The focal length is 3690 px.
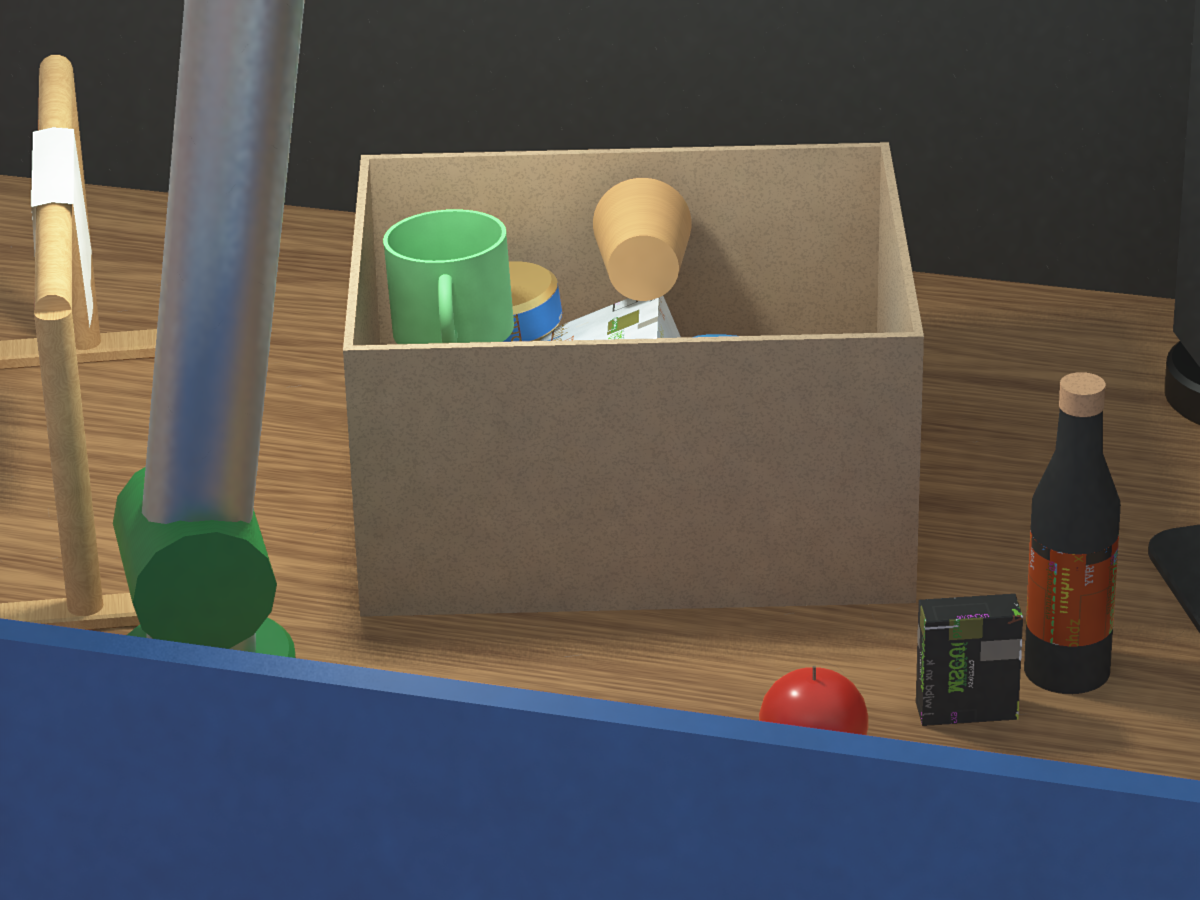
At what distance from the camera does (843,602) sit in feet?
8.71

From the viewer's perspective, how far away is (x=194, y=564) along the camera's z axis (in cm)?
245.9

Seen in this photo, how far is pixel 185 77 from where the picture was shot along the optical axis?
91.57 inches

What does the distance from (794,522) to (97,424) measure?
604 mm

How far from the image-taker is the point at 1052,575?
8.239 feet

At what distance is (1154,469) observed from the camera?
2808 mm

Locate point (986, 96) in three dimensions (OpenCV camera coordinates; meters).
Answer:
(0.312, -0.286, 2.987)

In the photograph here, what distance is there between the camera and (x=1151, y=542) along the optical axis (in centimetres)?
270.2

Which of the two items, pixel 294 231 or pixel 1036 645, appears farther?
pixel 294 231

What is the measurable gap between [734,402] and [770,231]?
29.7cm

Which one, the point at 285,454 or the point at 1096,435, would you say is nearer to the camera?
the point at 1096,435

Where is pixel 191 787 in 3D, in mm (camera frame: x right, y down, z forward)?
(-239, 197, 2160)

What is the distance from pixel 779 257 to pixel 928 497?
22.3 centimetres

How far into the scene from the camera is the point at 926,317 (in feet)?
9.90

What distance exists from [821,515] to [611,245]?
0.886 feet

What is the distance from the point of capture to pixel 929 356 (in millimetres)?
2963
